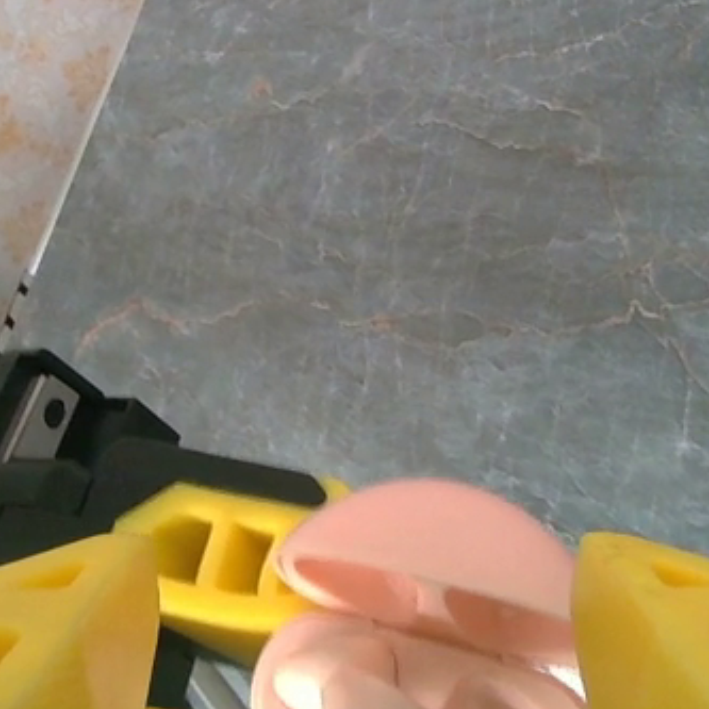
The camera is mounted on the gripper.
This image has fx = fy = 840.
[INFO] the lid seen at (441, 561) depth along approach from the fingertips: 1.0 centimetres.
